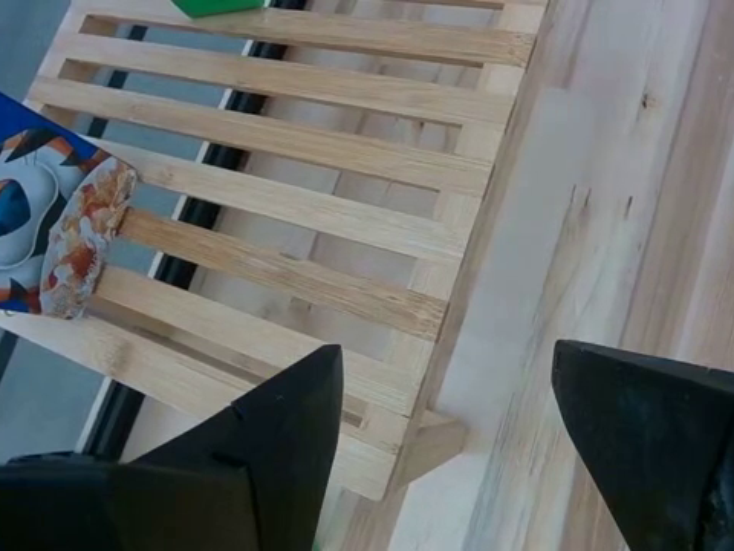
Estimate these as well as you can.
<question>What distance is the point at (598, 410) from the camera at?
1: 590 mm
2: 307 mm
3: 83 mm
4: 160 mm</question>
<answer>3</answer>
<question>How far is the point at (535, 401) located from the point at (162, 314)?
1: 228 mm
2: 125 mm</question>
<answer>1</answer>
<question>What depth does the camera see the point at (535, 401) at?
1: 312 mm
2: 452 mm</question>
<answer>1</answer>
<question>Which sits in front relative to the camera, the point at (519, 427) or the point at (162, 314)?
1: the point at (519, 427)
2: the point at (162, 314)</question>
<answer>2</answer>
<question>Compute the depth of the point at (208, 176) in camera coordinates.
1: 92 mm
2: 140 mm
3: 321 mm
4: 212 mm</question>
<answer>4</answer>
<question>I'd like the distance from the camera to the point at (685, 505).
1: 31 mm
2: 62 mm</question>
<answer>2</answer>
